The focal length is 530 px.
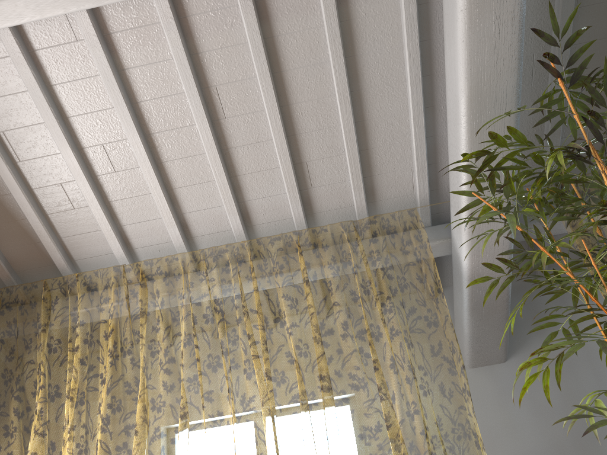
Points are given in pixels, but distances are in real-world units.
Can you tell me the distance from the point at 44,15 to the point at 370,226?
875 cm

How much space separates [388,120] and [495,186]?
102 cm

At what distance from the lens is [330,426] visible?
1649 centimetres

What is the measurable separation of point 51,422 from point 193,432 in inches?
135

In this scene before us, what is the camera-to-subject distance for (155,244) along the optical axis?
12.2 ft

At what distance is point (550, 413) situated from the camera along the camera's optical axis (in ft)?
11.9

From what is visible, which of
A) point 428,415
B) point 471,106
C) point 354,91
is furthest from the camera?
point 428,415

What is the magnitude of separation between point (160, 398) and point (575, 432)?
958 cm

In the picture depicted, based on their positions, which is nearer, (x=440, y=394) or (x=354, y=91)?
(x=354, y=91)

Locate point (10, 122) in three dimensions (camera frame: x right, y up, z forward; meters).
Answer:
(-1.75, 0.63, 3.14)

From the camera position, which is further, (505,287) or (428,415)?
(428,415)

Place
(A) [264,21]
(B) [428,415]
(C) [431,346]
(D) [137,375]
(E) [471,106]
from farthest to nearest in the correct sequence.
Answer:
(D) [137,375]
(C) [431,346]
(B) [428,415]
(A) [264,21]
(E) [471,106]

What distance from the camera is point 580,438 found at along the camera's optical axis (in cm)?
353

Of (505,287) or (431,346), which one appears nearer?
(505,287)

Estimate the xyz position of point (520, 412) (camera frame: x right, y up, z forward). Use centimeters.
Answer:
(151, -129, 366)

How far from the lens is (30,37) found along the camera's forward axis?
286 centimetres

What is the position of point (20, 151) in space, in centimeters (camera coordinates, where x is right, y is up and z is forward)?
(-175, 47, 325)

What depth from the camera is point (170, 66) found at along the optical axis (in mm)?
3000

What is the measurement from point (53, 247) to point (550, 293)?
10.1ft

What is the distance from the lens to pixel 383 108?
323 cm

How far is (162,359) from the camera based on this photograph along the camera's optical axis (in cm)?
1170

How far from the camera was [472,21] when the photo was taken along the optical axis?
2392 millimetres

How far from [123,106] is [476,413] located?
3094 millimetres
